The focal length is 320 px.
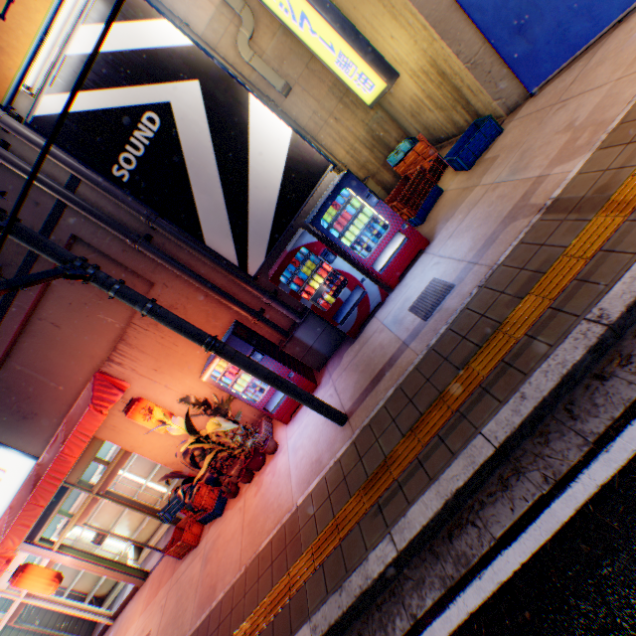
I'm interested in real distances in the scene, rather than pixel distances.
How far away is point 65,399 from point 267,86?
30.4ft

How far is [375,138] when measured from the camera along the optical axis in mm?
9438

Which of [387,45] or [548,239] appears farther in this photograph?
[387,45]

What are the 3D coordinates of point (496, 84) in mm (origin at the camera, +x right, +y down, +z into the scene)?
(3403, -4446, 6066)

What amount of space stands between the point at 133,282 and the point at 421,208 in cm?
623

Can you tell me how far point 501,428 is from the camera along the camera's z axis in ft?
9.48

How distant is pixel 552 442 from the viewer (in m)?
2.67

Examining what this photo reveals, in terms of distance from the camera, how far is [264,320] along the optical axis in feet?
21.4

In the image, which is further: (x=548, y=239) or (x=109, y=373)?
(x=109, y=373)

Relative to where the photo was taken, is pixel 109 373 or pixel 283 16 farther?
pixel 283 16

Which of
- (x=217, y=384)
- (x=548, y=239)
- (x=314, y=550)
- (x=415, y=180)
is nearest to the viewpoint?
(x=548, y=239)

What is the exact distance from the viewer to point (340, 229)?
583 cm

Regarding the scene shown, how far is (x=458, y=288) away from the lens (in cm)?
456

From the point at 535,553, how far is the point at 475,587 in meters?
0.58

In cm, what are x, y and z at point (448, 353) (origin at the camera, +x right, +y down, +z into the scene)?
(164, 44, 399)

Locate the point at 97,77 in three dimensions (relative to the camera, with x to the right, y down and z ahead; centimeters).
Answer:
(-352, -386, 509)

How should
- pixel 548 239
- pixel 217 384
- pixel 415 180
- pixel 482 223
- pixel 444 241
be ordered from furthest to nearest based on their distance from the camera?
pixel 415 180, pixel 217 384, pixel 444 241, pixel 482 223, pixel 548 239

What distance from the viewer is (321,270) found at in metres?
5.98

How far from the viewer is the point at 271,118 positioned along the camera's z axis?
5.63 metres

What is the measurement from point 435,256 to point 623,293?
3.10 m

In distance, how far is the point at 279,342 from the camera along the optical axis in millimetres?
7039

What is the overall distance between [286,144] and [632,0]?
18.1 feet

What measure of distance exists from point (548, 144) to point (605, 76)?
3.63 ft
